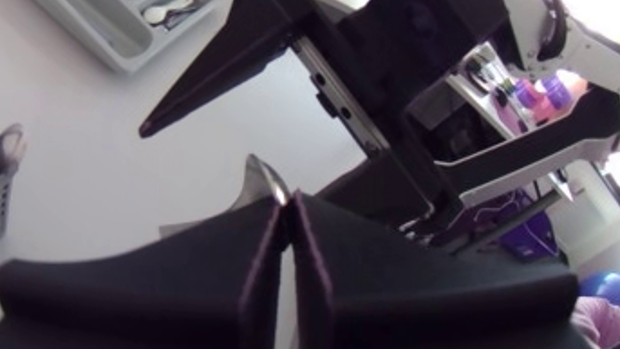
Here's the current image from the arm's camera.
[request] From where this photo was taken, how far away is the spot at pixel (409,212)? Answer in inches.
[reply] Maybe 7.0 inches.
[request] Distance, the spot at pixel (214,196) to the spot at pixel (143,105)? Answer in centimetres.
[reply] I'd say 13.7 centimetres.
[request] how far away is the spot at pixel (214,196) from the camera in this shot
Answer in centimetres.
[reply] Depth: 45.8 centimetres.
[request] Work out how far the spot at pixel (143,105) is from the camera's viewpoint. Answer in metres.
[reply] I'd say 0.453 metres.
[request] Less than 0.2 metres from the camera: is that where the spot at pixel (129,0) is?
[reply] no
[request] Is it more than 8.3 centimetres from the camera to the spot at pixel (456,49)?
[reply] yes
